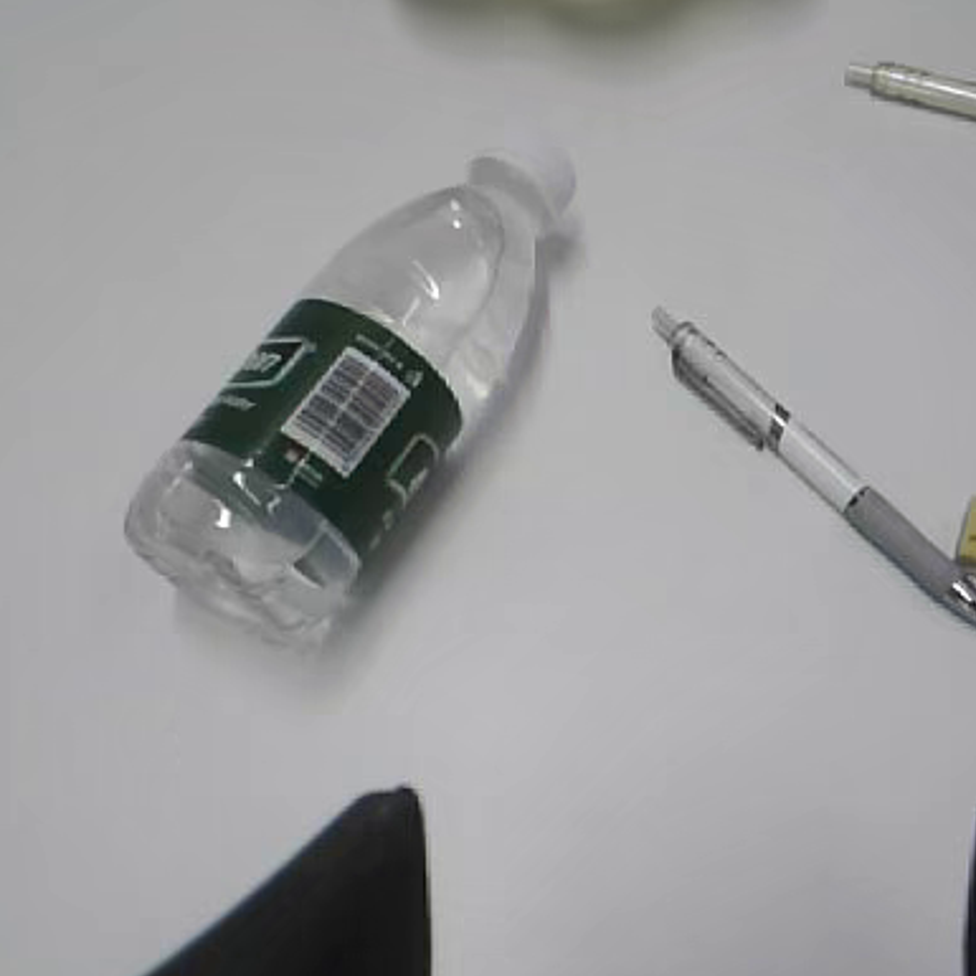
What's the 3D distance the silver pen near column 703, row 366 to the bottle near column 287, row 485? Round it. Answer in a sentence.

That's roughly 6 inches.

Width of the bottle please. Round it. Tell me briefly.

Approximately 2 inches.

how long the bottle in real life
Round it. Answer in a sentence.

I'd put the bottle at 7 inches.

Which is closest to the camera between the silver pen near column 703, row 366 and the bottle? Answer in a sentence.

The bottle is closer.

